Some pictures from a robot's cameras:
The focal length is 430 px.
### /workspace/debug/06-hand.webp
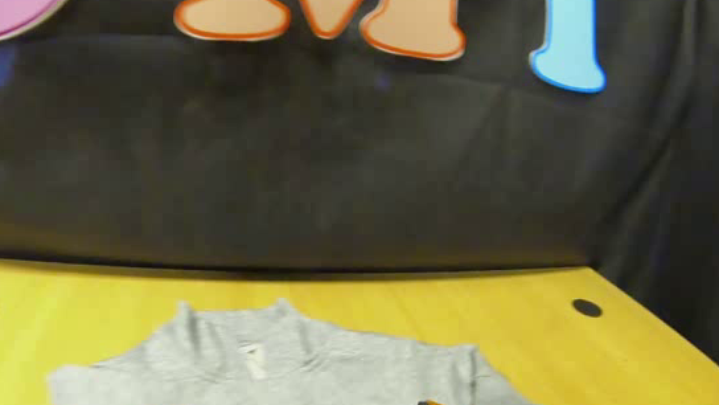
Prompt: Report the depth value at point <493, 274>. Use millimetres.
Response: 651 mm.

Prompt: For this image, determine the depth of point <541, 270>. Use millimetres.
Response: 686 mm.

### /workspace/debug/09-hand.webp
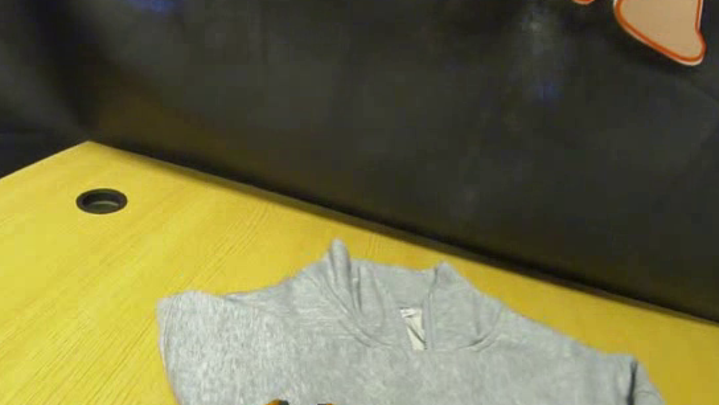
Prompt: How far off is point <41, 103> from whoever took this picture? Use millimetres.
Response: 431 mm.

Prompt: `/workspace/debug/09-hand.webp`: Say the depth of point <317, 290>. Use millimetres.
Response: 290 mm.

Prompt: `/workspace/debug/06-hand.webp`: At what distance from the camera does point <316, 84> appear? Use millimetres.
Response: 437 mm.

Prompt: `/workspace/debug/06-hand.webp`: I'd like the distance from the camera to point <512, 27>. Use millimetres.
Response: 465 mm.

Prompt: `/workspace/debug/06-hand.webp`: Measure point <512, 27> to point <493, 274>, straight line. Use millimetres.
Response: 421 mm.

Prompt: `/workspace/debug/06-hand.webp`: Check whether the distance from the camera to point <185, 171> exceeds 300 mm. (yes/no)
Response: Yes.

